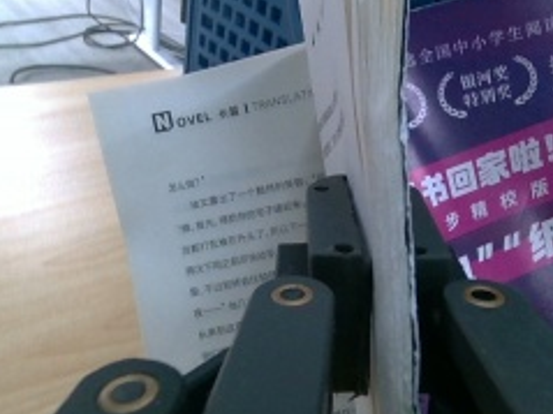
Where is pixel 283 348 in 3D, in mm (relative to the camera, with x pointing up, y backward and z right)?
(-18, -62, 1)

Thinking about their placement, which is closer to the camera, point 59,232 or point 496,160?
point 496,160

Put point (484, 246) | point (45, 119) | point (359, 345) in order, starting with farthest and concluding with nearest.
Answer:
point (45, 119) → point (484, 246) → point (359, 345)

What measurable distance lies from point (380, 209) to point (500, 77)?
0.087 meters

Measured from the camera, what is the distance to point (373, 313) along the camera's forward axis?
0.080 meters

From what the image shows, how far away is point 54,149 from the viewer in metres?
0.366

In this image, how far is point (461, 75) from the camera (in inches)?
5.57

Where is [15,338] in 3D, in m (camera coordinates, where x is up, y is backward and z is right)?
(-0.061, -0.239, -0.119)

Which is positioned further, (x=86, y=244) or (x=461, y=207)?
(x=86, y=244)

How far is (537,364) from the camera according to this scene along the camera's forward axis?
2.02 inches

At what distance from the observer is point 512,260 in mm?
142

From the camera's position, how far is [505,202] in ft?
0.471

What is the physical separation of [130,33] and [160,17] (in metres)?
0.144

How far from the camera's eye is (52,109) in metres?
0.407

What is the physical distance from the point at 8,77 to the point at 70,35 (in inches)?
16.11

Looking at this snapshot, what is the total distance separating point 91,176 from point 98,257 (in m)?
0.079

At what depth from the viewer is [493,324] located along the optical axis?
59mm
